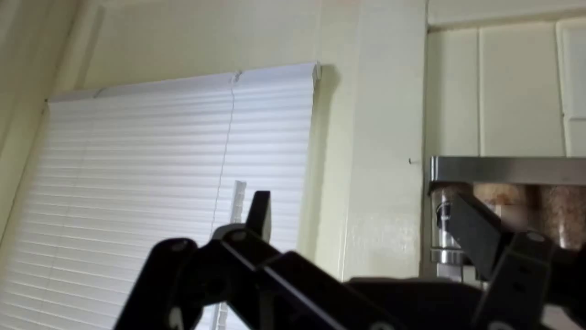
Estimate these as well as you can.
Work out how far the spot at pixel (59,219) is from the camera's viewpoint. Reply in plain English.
That's 30.3 in.
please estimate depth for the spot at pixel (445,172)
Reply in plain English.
Estimated at 13.5 in.
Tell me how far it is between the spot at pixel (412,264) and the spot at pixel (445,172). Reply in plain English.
Best guess: 4.1 in.
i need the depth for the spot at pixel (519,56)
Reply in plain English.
About 15.9 in from the camera.
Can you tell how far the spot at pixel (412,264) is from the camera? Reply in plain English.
Approximately 14.1 in.
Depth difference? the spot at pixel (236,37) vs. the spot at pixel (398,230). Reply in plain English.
That's about 15.2 in.
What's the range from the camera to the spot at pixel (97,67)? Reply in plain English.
Roughly 37.3 in from the viewpoint.
